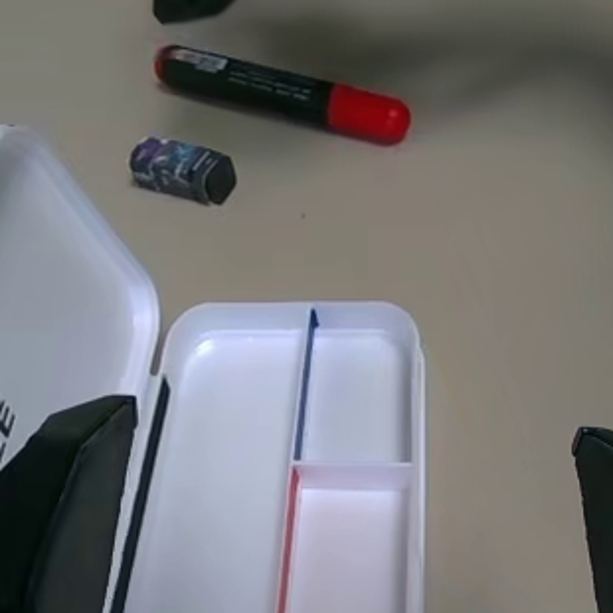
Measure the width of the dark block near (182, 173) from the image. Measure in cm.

Looks like 2.2 cm.

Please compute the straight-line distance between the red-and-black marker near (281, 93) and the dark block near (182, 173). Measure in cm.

5.8 cm

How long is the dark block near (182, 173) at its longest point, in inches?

Around 1.7 in, longest side.

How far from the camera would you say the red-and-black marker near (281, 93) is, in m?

Looks like 0.329 m.

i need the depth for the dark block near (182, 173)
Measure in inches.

Close to 12.3 in.

